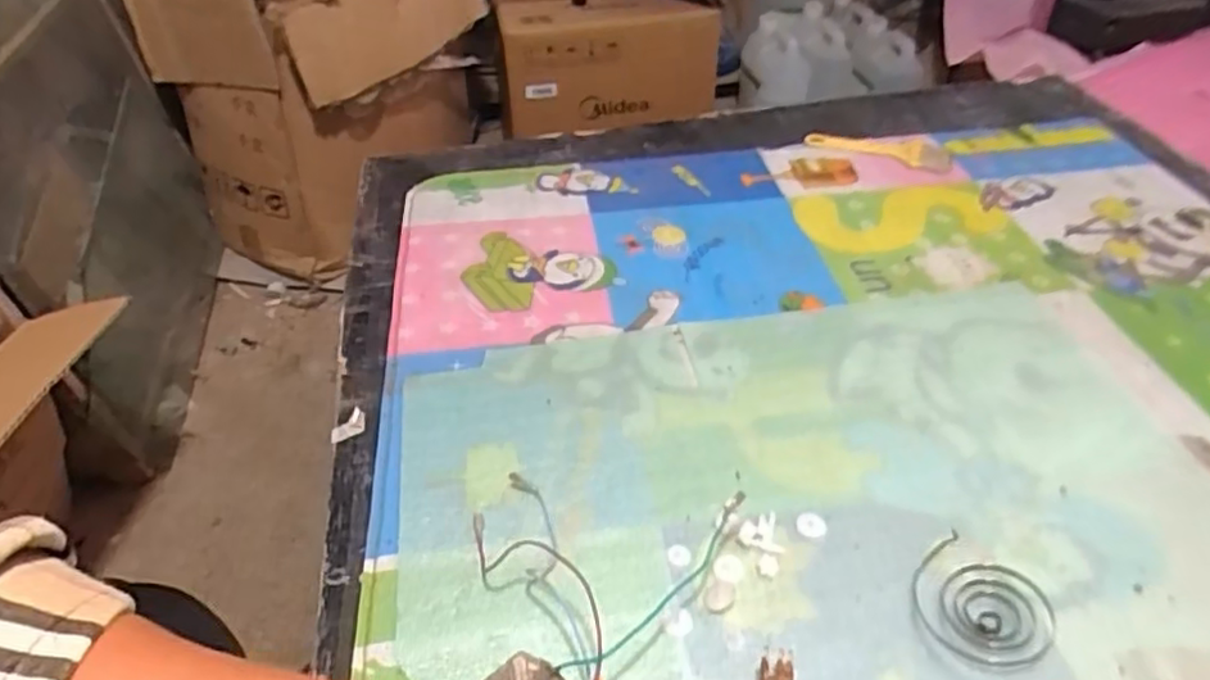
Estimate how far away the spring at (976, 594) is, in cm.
49.3
